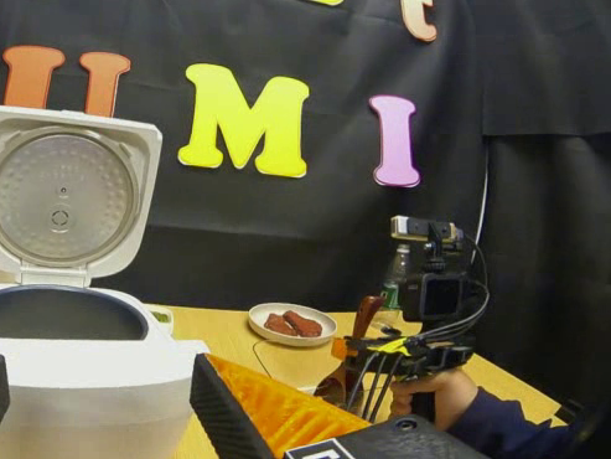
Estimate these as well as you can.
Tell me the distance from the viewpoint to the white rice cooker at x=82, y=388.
about 208 mm
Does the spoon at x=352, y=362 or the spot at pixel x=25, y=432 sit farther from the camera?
the spoon at x=352, y=362
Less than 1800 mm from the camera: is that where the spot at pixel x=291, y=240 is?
yes
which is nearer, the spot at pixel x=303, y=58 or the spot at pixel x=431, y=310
the spot at pixel x=431, y=310
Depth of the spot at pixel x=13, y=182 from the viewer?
about 359 mm
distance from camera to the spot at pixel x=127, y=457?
about 260 mm
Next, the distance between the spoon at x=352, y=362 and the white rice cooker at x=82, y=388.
about 321 mm
